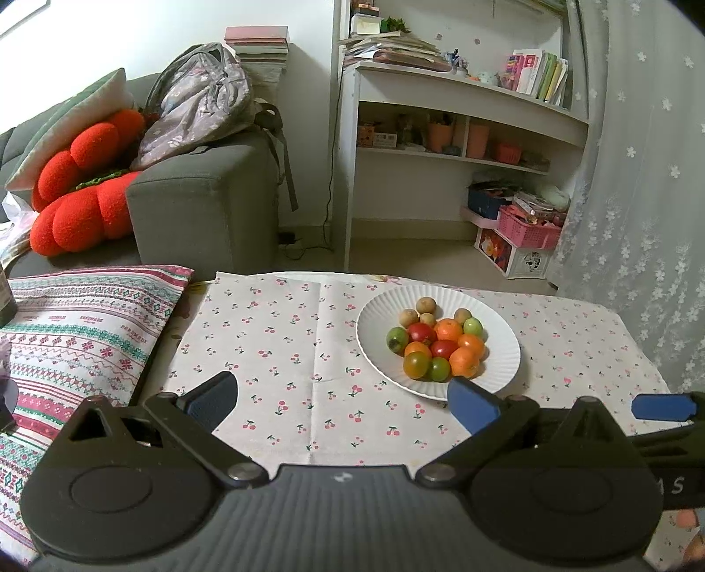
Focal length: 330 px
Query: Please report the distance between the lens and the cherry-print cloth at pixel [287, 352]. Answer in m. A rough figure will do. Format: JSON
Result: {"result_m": 0.42}
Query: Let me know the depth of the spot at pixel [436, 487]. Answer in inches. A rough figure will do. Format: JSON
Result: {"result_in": 2}
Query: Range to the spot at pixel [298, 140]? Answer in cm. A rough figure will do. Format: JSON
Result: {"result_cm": 117}
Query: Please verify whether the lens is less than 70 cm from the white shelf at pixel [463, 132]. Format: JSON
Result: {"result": false}
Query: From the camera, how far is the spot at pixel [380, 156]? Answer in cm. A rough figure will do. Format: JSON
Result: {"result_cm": 128}
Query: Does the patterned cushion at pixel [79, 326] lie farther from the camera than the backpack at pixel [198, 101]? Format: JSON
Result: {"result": false}
